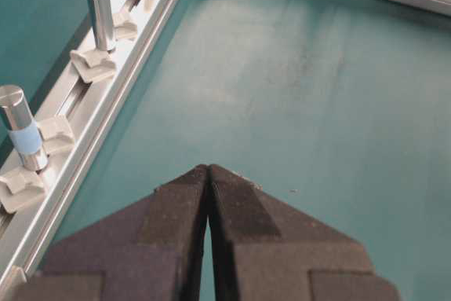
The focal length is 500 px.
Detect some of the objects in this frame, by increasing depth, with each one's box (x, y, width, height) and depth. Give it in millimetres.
1. beige plastic bracket: [37, 116, 38, 40], 249 mm
2. beige plastic bracket: [70, 49, 46, 34], 278 mm
3. beige plastic bracket: [113, 9, 25, 31], 295 mm

